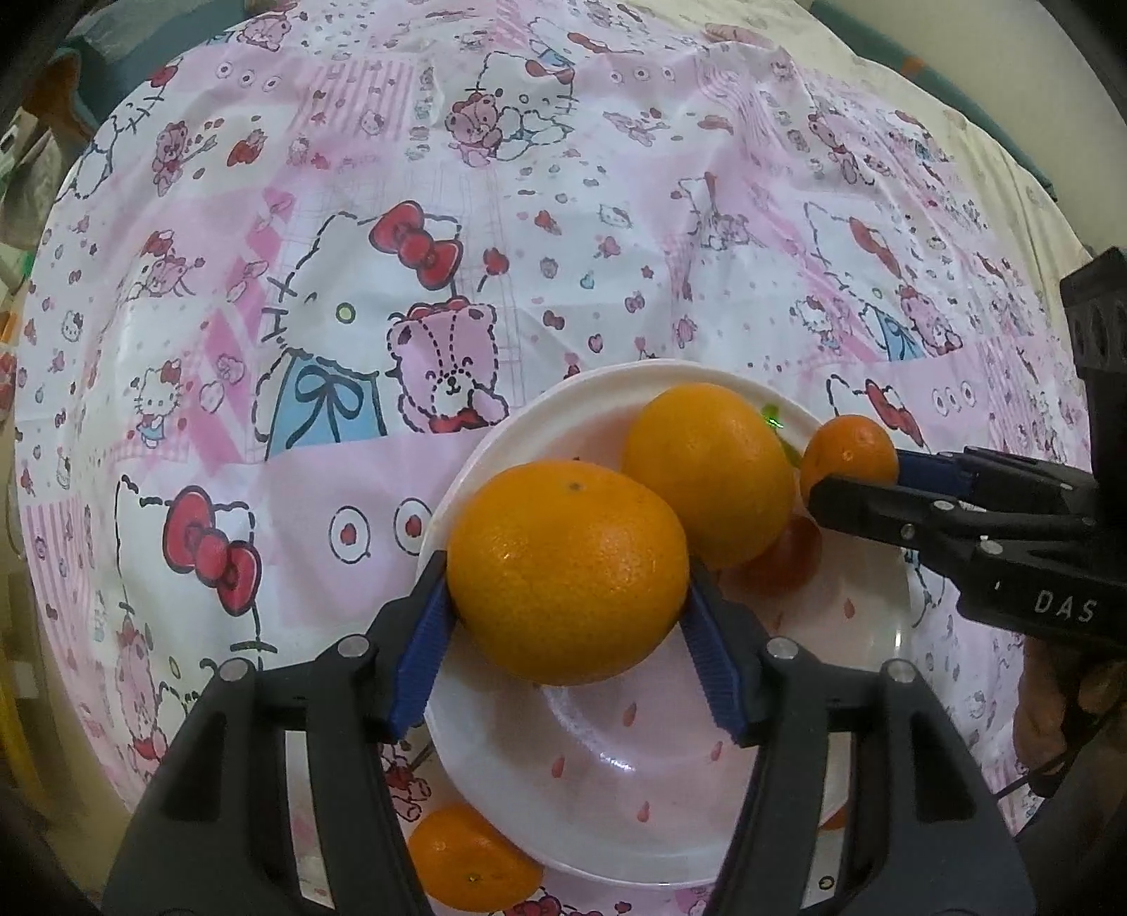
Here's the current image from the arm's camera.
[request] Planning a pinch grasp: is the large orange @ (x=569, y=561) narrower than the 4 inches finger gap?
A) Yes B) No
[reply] A) Yes
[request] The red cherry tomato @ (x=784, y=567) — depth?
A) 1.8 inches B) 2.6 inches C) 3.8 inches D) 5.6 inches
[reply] D) 5.6 inches
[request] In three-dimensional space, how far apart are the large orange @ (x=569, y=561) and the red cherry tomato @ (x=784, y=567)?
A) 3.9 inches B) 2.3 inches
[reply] A) 3.9 inches
